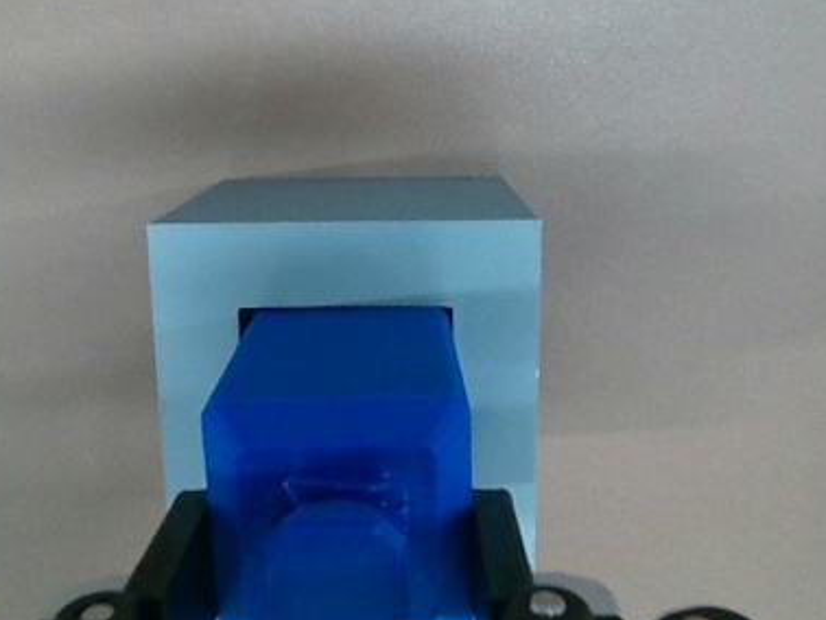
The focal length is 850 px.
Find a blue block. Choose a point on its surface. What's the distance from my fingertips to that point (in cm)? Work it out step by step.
Where the fingertips would meet: pixel (350, 511), depth ≈ 15.5 cm
Blue block: pixel (337, 415), depth ≈ 13.8 cm
Forward = object depth - fingertip depth = 13.8 - 15.5 = -1.7 cm
Right of the fingertips ≈ -0.1 cm
Down from the fingertips ≈ -2.2 cm
Total distance = √(forward² + right² + down²) = √((-1.7)² + (-0.1)² + (-2.2)²) = 2.8 cm
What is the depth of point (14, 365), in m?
0.283
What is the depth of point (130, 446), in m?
0.288
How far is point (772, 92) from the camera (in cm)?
26.4
